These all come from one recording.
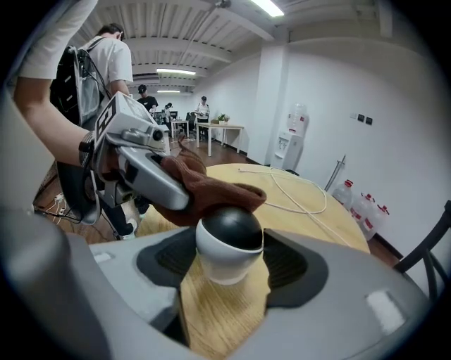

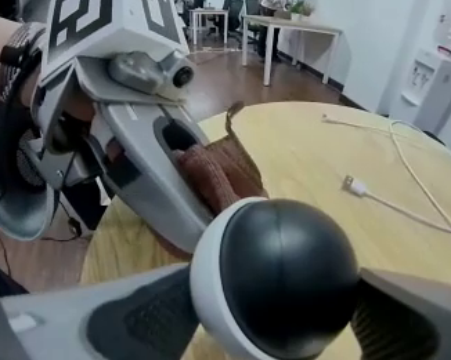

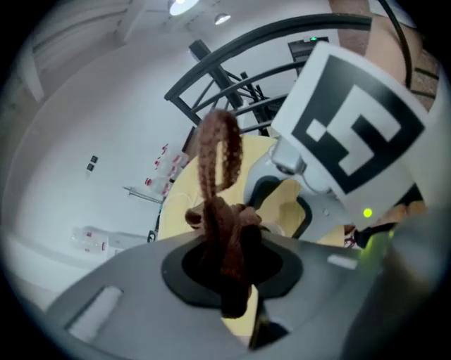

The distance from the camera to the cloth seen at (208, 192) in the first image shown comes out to 3.6 inches.
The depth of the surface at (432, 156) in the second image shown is 10.3 inches.
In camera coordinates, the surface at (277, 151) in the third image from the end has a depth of 65.3 inches.
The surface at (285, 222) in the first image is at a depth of 9.0 inches.
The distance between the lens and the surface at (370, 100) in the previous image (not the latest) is 62.2 inches.
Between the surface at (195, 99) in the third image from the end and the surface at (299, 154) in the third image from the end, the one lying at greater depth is the surface at (195, 99) in the third image from the end.
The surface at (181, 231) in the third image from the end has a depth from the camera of 3.0 inches.
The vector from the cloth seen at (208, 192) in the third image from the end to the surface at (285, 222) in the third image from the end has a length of 9.1 inches.
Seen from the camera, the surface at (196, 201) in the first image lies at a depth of 3.7 inches.
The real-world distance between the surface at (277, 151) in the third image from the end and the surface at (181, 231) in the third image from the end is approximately 73.4 inches.
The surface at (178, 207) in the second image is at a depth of 4.3 inches.
